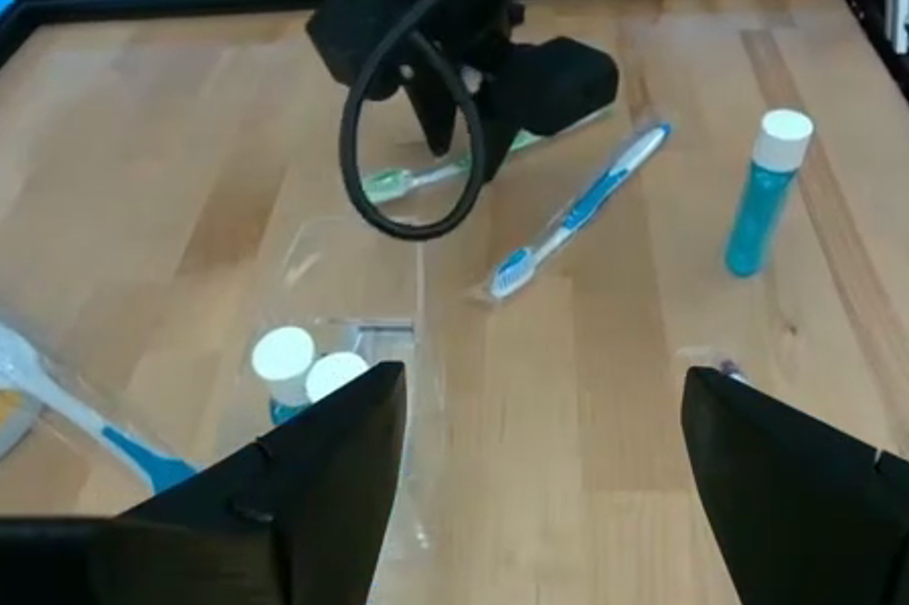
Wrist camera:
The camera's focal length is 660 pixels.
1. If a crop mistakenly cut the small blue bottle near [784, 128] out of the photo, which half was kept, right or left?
left
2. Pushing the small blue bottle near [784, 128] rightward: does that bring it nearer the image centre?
no
